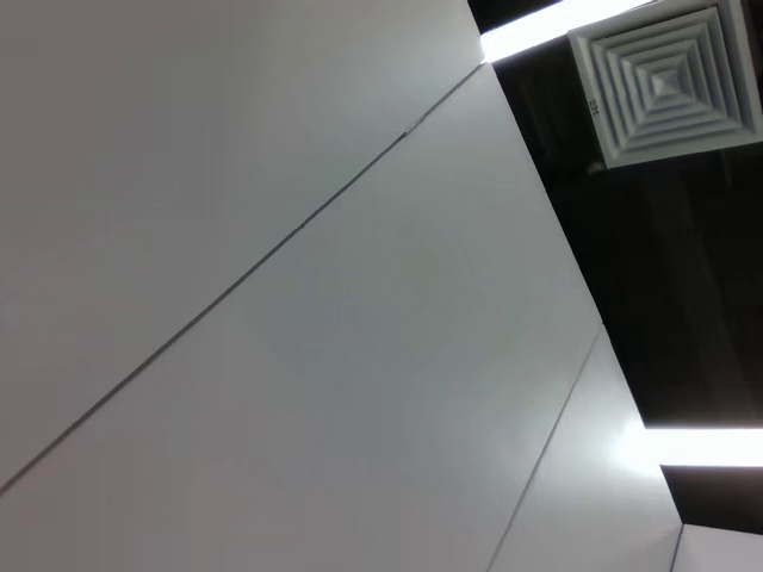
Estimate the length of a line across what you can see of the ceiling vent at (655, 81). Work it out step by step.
True size ≈ 37.4 cm
Edges: (586, 95), (751, 62)
Size in the image = √((751 - 586)² + (95 - 62)²) = 168 px
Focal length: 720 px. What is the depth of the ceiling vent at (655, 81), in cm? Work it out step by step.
Depth = focal length · true size / size in the image = 720 · 37.4 / 168 = 160.3 cm
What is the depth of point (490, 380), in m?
0.768
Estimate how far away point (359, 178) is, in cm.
65.3
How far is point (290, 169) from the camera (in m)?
0.594
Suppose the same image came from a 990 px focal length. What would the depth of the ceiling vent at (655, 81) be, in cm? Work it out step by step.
Depth = focal length · true size / size in the image = 990 · 37.4 / 168 = 220.4 cm
